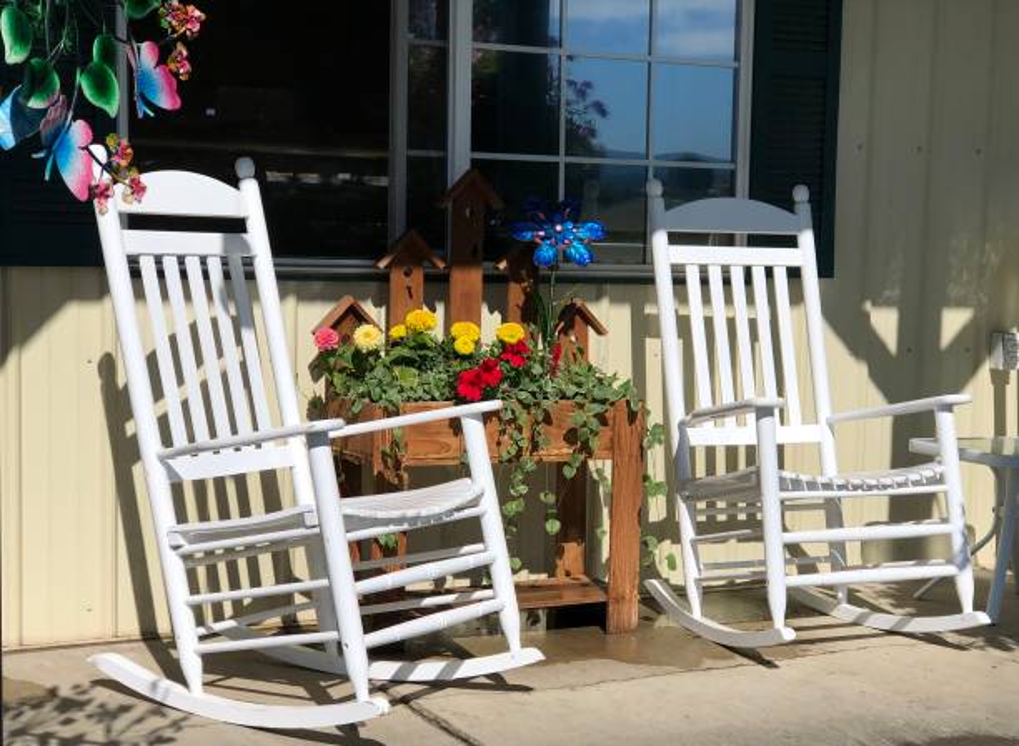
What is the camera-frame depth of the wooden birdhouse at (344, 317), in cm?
398.3
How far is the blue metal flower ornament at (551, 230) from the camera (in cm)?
407.8
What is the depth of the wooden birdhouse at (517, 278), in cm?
418.4
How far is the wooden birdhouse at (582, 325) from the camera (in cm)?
419.5
